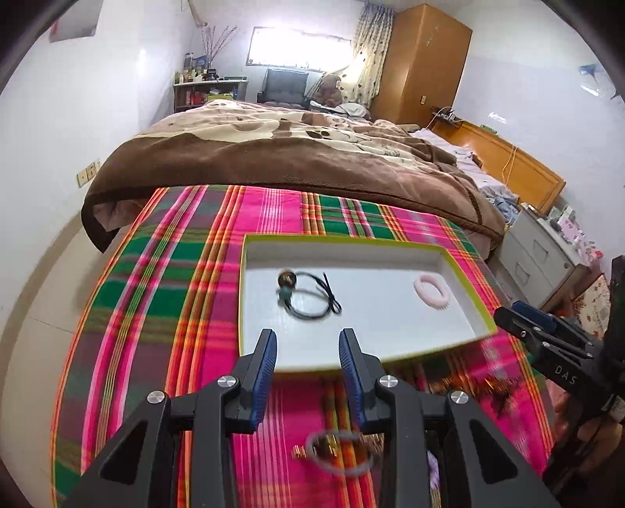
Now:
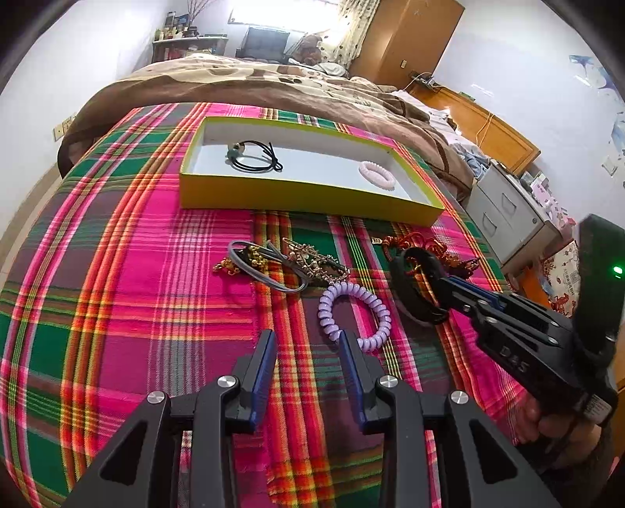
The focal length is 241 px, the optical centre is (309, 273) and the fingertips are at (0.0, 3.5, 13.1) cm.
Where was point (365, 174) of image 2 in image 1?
[421, 293]
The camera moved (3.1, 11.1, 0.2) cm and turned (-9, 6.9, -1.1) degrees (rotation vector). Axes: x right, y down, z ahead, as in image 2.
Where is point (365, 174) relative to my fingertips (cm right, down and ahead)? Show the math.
Match in image 1: (421, 293)
Lens distortion: too large to triangulate
Depth by eye: about 28.6 cm
Right of the camera: about 7.3 cm
Down from the camera: about -12.8 cm
From the fingertips = (right, down, depth) - fingertips = (7.3, -12.8, 28.6) - (0.0, 3.5, 13.1) = (7.3, -16.3, 15.5) cm
Between the fingers? no
